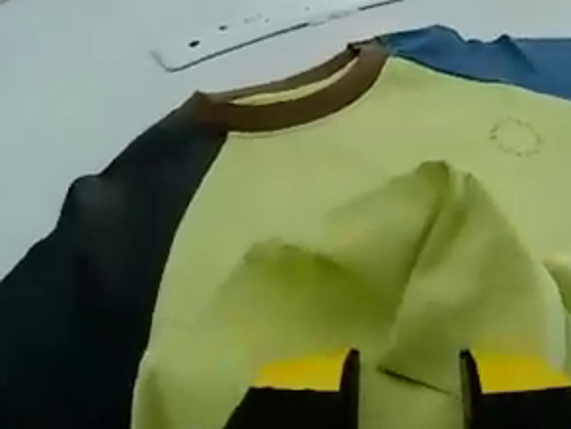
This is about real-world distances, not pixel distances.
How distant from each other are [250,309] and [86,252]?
0.287ft

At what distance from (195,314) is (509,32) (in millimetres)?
341

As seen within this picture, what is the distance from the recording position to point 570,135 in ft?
0.652

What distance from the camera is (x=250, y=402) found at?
9.4 centimetres

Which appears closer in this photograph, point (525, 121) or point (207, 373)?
point (207, 373)

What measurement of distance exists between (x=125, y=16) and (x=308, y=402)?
447mm

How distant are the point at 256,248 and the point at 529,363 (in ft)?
0.365

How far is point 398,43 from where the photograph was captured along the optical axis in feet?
0.877

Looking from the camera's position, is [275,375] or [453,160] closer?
[275,375]

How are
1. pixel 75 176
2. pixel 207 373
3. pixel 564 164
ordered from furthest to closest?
pixel 75 176 > pixel 564 164 > pixel 207 373

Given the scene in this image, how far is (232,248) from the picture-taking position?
0.177m

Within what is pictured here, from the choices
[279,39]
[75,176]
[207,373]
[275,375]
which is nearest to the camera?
[275,375]

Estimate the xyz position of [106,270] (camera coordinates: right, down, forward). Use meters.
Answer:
(-0.083, 0.026, 0.173)

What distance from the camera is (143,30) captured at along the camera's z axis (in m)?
0.365

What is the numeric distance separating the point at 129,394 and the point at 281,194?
4.47 inches

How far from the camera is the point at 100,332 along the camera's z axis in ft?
0.508

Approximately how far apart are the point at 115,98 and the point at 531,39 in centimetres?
34.8

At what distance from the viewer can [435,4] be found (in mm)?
347

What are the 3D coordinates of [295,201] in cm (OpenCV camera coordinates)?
(0.5, -0.6, 19.1)

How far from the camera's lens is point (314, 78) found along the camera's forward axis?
260 millimetres

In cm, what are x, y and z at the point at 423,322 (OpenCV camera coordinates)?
(4.3, 3.6, 12.4)

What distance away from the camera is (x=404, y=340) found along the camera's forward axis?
126 mm

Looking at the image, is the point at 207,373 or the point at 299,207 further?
the point at 299,207
